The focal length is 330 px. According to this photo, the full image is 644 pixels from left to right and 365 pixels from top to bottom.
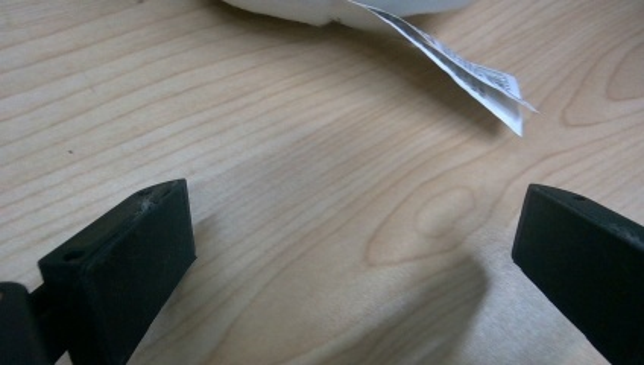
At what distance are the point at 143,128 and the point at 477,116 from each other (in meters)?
0.120

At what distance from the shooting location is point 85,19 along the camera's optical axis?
126 mm

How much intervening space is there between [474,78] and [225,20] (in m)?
0.099

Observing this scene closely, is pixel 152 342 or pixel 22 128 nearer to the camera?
pixel 152 342

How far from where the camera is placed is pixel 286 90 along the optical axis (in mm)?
122

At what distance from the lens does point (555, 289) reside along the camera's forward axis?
74 millimetres

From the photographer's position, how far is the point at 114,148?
10.6 centimetres

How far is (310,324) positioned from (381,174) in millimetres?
52

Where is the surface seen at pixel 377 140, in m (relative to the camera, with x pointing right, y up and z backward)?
(0.020, 0.015, -0.117)

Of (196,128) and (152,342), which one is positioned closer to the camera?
(152,342)

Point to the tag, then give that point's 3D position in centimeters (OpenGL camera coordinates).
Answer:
[462, 72], at (4.9, 3.8, -11.4)

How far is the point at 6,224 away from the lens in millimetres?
94

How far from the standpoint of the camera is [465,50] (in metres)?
0.139

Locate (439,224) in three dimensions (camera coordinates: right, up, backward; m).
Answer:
(0.038, -0.013, -0.107)

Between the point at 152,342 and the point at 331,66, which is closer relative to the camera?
the point at 152,342

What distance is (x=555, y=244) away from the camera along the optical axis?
0.073 m

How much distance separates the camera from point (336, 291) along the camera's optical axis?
0.095 m
